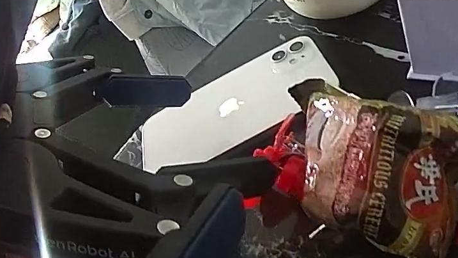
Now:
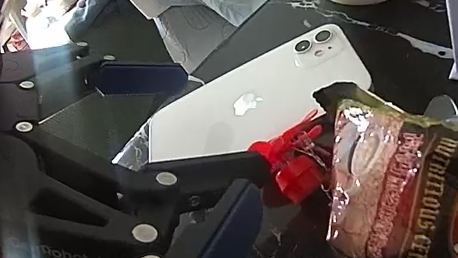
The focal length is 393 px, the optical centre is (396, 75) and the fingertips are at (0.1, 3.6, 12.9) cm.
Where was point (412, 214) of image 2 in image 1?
[369, 177]
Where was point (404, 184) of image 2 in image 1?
[362, 153]
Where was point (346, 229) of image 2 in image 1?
[316, 193]
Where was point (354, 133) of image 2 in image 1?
[323, 118]
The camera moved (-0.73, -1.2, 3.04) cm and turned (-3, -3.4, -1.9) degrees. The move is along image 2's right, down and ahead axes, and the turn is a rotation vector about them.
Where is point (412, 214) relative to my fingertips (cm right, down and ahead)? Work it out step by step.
In image 1: (369, 177)
Lens distortion: small
Without the rotation = (369, 177) rotated by (3, 3.4, 1.9) degrees = (390, 155)
Disparity in y = 155 - 214 = -59 px
Pixels from centre = 155 - 75 = 80 px
Depth = (focal length * move down - pixels from centre * move ahead) / disparity = (393 * (-1.2) - 80 * 3.04) / (-59) = (-471.6 - 243.2) / (-59) = -714.8 / (-59) = 12.1 cm
Right of the camera ~ 0.5 cm
Down from the camera ~ 4.5 cm
From the fingertips = (right, down, depth) - fingertips = (0.5, 4.5, 12.1) - (0.1, 3.6, 12.9) = (0.4, 0.9, -0.8) cm
Would the fingertips close on that exact spot? yes
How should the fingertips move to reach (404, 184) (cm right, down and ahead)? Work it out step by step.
In image 1: (362, 153)
Lens distortion: small
Without the rotation = (362, 153) rotated by (3, 3.4, 1.9) degrees = (383, 131)
Disparity in y = 131 - 184 = -53 px
Pixels from centre = 131 - 75 = 56 px
Depth = (focal length * move down - pixels from centre * move ahead) / disparity = (393 * (-1.2) - 56 * 3.04) / (-53) = (-471.6 - 170.24) / (-53) = -641.84 / (-53) = 12.1 cm
Right of the camera = (x - centre x) * depth / focal length = (404 - 396) * 12.1 / 393 = 0.2 cm
Down from the camera = (y - centre y) * depth / focal length = (184 - 75) * 12.1 / 393 = 3.4 cm
From the fingertips = (right, down, depth) - fingertips = (0.2, 3.4, 12.1) - (0.1, 3.6, 12.9) = (0.1, -0.2, -0.8) cm
Would the fingertips close on that exact spot? yes
